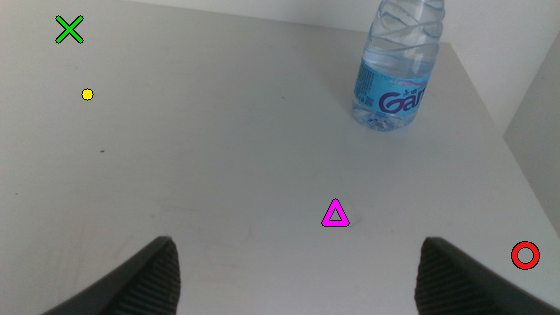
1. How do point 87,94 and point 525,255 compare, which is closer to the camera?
Point 525,255 is nearer the lens.
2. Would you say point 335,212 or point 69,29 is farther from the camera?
It would be point 69,29.
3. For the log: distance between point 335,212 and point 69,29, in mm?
Straight line: 413 mm.
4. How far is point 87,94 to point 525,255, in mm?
Just about 408 mm.
